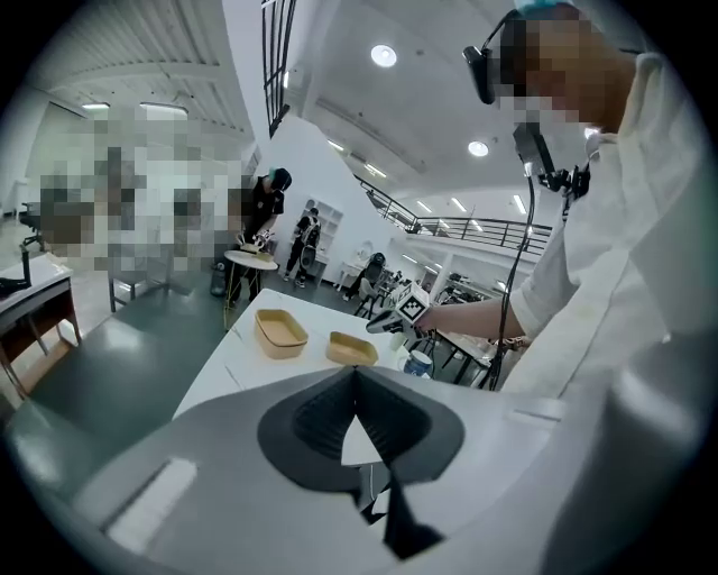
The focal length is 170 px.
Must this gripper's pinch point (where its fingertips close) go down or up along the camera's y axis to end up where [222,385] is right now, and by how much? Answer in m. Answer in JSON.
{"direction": "down", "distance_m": 0.139}

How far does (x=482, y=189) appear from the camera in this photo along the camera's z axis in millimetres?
4334

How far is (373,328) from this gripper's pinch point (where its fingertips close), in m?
0.39

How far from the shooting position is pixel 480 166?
372.5 cm

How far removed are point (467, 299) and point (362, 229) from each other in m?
3.38

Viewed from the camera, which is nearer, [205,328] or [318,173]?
[205,328]

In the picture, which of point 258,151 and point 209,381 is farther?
point 258,151

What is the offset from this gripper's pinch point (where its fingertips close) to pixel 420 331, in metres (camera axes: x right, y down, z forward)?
(0.183, 0.086, 0.358)

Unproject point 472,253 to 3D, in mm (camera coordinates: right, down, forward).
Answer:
(3206, -840, 4032)

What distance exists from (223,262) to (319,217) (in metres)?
2.36

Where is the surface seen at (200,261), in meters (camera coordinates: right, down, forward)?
(-2.681, -0.400, 2.330)

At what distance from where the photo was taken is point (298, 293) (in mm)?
3096

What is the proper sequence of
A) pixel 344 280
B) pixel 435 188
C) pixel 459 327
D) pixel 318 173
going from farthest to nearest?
pixel 435 188 > pixel 344 280 > pixel 318 173 > pixel 459 327

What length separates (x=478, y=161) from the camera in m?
3.62

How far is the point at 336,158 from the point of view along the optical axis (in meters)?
3.62

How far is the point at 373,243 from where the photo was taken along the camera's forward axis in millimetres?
4763

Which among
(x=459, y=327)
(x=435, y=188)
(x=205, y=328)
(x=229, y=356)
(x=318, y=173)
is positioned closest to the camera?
(x=229, y=356)

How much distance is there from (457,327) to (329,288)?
4.00 metres

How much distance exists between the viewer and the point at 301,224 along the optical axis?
3585 millimetres

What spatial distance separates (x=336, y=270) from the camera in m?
4.54

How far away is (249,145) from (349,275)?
373.7cm

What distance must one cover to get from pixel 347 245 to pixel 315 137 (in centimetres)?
283.6

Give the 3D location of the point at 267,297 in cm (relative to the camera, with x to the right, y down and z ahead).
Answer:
(-37.5, 5.6, 68.2)

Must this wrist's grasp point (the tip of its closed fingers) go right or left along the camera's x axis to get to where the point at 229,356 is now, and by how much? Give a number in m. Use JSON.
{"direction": "left", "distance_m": 0.290}

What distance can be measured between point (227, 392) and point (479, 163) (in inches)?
250.71

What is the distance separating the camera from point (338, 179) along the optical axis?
3801 millimetres

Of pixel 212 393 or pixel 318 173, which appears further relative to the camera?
pixel 318 173
